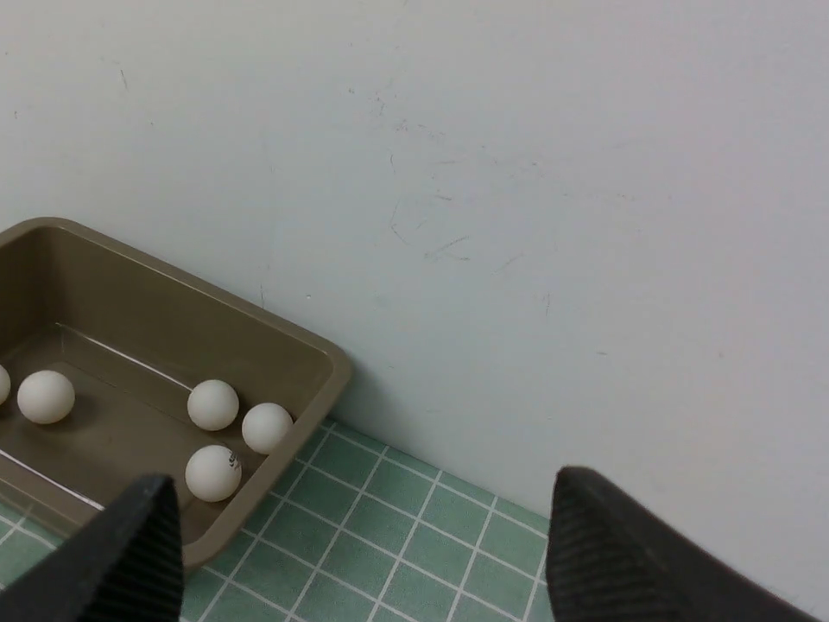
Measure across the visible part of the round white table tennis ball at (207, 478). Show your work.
Physical size ≈ 3.9 cm
Endpoints: (193, 493), (233, 453)
Size in pixels = √((233 − 193)² + (493 − 453)²) = 57 px
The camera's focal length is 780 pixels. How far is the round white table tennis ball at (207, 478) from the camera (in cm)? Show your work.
Distance = focal length × physical size / size in pixels = 780 × 3.9 / 57 = 53.4 cm
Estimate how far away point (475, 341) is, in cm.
56.1
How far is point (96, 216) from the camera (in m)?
0.650
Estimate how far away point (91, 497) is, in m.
0.558
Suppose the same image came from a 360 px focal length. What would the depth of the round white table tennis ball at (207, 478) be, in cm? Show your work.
Distance = focal length × physical size / size in pixels = 360 × 3.9 / 57 = 24.6 cm
